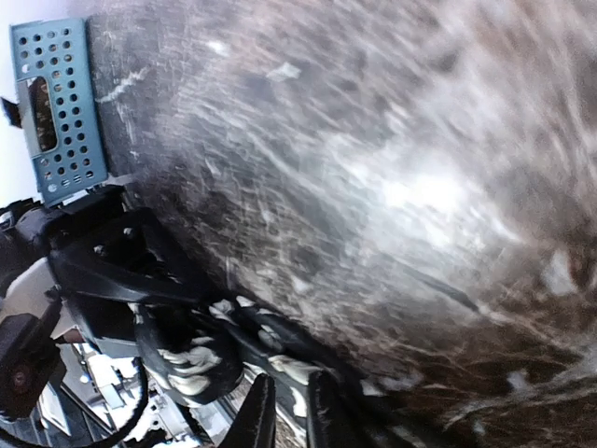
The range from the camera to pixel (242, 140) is 3 inches.
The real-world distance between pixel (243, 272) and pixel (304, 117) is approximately 3 inches.
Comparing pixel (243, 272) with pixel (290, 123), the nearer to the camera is pixel (290, 123).
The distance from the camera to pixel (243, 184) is 4 inches.
